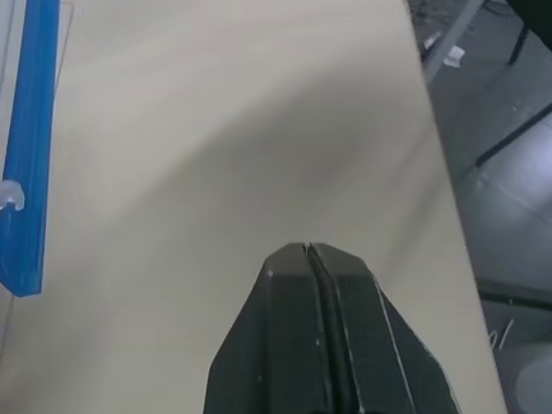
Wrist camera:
Checking: how far is the surface at (260, 144) from the surface at (302, 359)? I need it in centimeters.
About 22.6 cm.
Between the surface at (235, 105) and the surface at (246, 97), how far is it? I need it in centimeters.
Estimated: 1.1 cm.
Work out how far the surface at (374, 229) is from the surface at (406, 210). I need it in centimeters.
Best guess: 2.6 cm.
Of the two, the surface at (302, 359) and the surface at (374, 229), which is closest to the camera?
The nearer one is the surface at (302, 359).
For this image, determine the depth of the surface at (246, 97). I need it in centimeters.
About 30.1 cm from the camera.
Distance of the surface at (260, 144) from the lens? I need it in centimeters.
Roughly 28.1 cm.
Where along the depth axis is the surface at (395, 217), counting from the camera? I need it in centimeters.
Around 27.1 cm.
